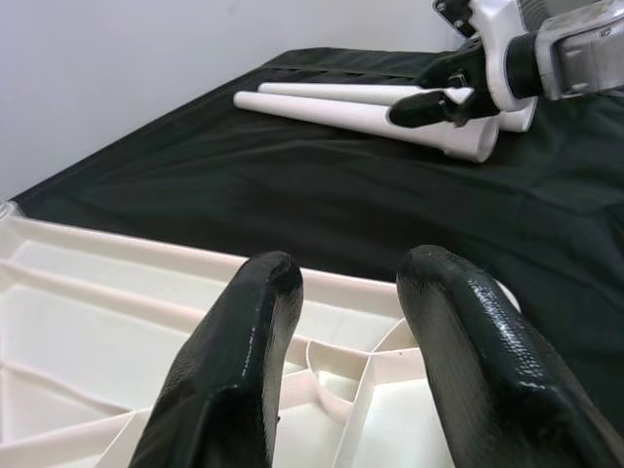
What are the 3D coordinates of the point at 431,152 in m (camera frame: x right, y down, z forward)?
(0.129, -0.088, 0.438)

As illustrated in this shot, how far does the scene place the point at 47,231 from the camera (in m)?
0.389

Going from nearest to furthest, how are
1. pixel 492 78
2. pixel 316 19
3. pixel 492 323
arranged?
pixel 492 323
pixel 492 78
pixel 316 19

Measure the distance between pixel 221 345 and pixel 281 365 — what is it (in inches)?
0.79

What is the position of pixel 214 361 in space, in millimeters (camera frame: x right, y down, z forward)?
(-15, 19, 60)

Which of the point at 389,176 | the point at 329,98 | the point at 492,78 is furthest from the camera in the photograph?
the point at 329,98

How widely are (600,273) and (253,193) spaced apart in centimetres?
32.0

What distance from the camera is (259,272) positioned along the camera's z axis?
0.265ft

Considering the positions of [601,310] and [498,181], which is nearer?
[601,310]

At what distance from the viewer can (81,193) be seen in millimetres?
511

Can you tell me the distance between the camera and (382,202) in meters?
0.386

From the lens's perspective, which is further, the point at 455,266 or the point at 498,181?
the point at 498,181

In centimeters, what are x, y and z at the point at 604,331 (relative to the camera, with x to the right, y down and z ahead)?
(18.2, 6.2, 24.8)

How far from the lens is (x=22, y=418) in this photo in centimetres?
24.9

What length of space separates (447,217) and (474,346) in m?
0.306

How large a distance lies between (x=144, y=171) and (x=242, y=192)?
17.5 centimetres

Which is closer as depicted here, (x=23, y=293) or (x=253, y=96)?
(x=23, y=293)

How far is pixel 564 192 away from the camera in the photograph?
0.352 metres

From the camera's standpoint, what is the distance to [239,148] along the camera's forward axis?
53.6cm

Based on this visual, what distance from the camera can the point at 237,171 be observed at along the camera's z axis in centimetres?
48.5

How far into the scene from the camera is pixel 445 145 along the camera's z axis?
42.3cm

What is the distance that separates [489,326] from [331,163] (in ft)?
1.334

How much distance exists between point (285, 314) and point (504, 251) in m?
0.279
